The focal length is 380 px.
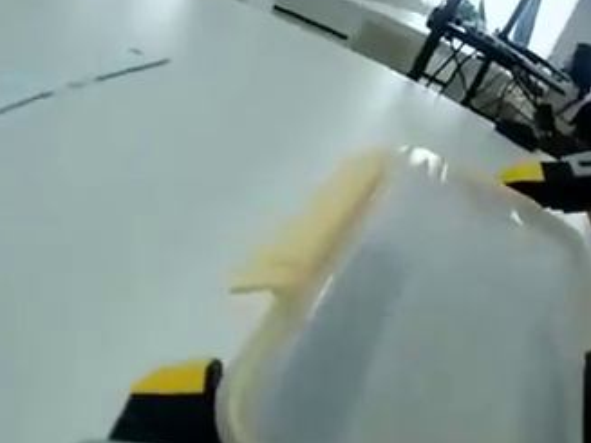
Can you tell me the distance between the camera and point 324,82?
513 mm

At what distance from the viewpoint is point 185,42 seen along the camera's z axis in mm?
477

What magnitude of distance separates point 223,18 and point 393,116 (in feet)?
1.306

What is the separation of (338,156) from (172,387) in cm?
28.9

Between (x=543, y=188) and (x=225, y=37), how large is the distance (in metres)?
0.519

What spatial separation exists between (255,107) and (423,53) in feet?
2.252

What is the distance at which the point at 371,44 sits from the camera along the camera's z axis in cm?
262.9

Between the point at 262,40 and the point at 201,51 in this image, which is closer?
the point at 201,51

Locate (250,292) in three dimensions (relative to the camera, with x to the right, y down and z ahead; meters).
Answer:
(-0.024, 0.036, 0.193)

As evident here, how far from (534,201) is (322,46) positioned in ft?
1.943

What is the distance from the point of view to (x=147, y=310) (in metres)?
0.175

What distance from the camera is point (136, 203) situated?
0.228 metres

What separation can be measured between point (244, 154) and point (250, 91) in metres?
0.139

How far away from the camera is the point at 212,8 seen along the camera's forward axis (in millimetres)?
688

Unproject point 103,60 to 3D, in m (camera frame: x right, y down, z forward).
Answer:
(-0.228, -0.167, 0.364)

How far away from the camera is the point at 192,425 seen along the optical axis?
0.079 metres

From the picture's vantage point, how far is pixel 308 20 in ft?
15.354

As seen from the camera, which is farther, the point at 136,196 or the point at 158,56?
the point at 158,56

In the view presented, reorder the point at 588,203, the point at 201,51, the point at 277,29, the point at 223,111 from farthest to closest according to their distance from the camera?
1. the point at 277,29
2. the point at 201,51
3. the point at 223,111
4. the point at 588,203

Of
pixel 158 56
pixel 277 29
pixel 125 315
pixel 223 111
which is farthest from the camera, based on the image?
pixel 277 29

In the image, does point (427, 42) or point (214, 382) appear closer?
point (214, 382)

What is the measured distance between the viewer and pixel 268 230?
245 mm

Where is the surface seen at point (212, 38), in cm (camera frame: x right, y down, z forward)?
(-14.0, -26.7, 52.5)
